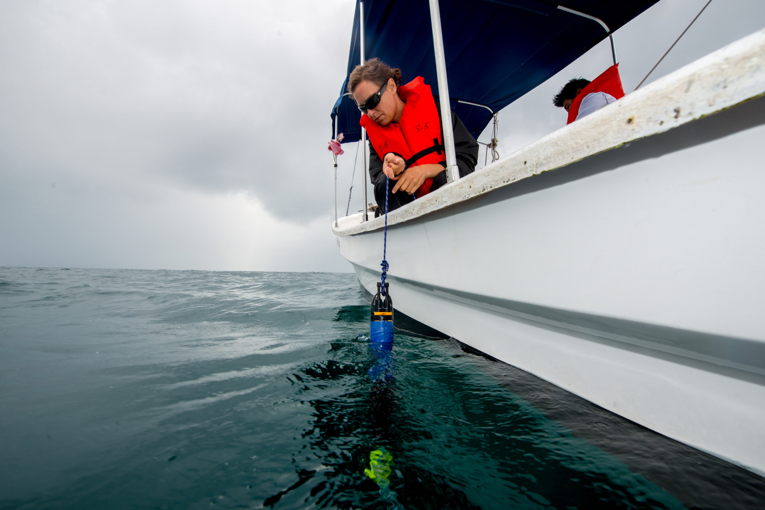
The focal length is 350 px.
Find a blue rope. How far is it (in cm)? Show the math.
Position in the image: (385, 236)
Edges: (383, 294), (386, 175)
Apparent size = sqrt((386 - 383)^2 + (294 - 175)^2) = 119 px
Real size: about 48.3 cm
Depth = focal length * real size / apparent size = 350 * 48.3 / 119 = 142.1 cm
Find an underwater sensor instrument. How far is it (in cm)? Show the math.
Position in the image: (382, 316)
Edges: (381, 283), (381, 342)
Apparent size = 342 - 283 = 59 px
Real size: about 21.6 cm
Depth = focal length * real size / apparent size = 350 * 21.6 / 59 = 128.1 cm
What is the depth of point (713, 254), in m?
0.641
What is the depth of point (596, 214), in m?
0.770
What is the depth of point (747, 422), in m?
0.687
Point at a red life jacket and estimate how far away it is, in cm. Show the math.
Position in the image: (411, 132)
Edges: (410, 83), (414, 196)
Apparent size = sqrt((414 - 410)^2 + (196 - 83)^2) = 113 px
Real size: about 51.2 cm
Depth = focal length * real size / apparent size = 350 * 51.2 / 113 = 158.6 cm
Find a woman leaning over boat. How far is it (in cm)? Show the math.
Position in the image: (405, 133)
Edges: (366, 61), (434, 189)
Apparent size = sqrt((434 - 366)^2 + (189 - 61)^2) = 145 px
Real size: about 65.7 cm
Depth = focal length * real size / apparent size = 350 * 65.7 / 145 = 158.6 cm
